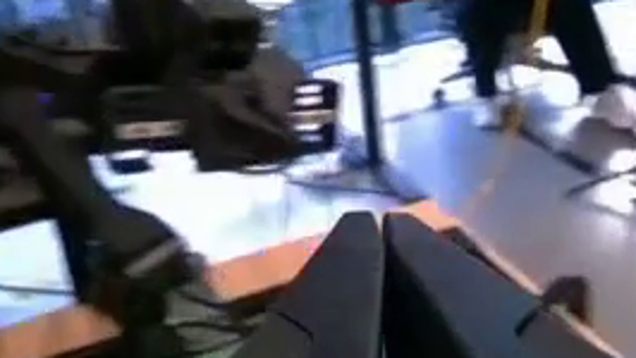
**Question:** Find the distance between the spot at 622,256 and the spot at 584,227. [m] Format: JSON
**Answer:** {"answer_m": 0.2}

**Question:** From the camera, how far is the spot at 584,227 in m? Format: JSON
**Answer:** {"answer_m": 2.6}

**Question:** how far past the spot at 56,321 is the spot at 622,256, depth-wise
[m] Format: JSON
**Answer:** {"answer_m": 1.5}

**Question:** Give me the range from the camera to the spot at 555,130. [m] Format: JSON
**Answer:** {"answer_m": 3.3}

